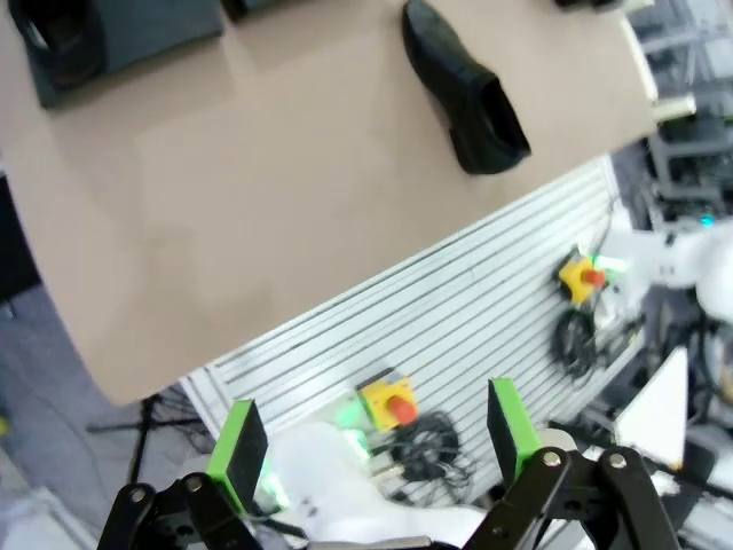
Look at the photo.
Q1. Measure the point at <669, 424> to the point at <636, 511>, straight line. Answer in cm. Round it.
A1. 137

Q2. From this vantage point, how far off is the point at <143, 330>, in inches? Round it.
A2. 17

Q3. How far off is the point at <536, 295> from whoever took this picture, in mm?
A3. 841

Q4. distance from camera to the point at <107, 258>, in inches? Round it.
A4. 16

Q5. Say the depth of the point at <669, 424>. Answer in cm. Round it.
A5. 104

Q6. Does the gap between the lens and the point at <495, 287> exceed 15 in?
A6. yep

